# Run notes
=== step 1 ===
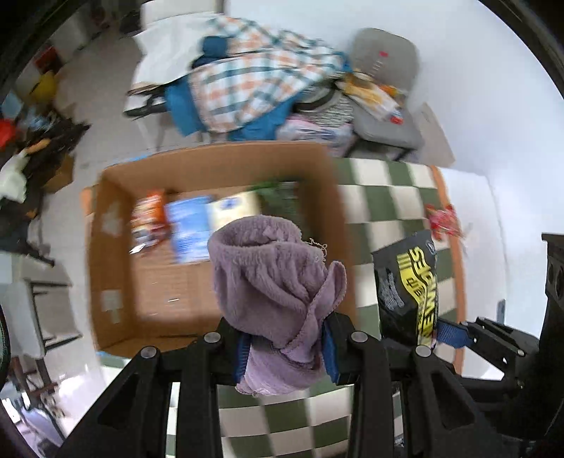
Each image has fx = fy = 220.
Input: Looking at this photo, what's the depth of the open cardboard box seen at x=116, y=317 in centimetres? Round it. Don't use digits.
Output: twenty-three centimetres
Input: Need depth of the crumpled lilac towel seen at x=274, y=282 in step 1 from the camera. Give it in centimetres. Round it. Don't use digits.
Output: nine centimetres
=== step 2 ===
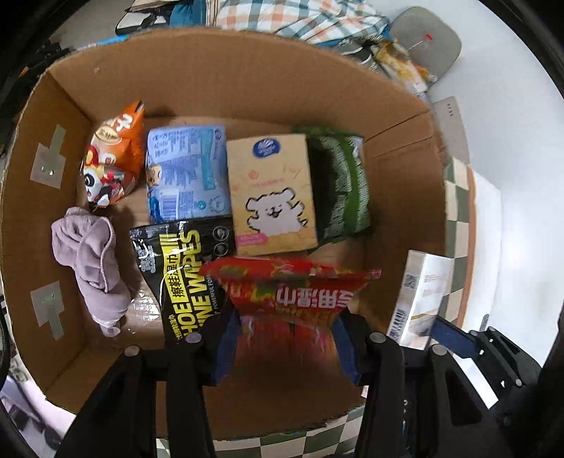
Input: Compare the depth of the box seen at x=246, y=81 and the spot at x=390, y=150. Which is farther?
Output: the spot at x=390, y=150
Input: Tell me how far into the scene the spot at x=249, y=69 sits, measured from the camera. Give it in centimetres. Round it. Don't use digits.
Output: eleven centimetres
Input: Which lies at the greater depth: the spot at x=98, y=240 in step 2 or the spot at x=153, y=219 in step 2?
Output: the spot at x=153, y=219 in step 2
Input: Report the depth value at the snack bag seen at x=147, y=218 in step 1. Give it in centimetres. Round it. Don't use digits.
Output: twenty-six centimetres
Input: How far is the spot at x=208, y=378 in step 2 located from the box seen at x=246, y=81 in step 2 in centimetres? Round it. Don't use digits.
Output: eighteen centimetres
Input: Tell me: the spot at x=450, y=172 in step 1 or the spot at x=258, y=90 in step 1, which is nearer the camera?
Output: the spot at x=450, y=172 in step 1
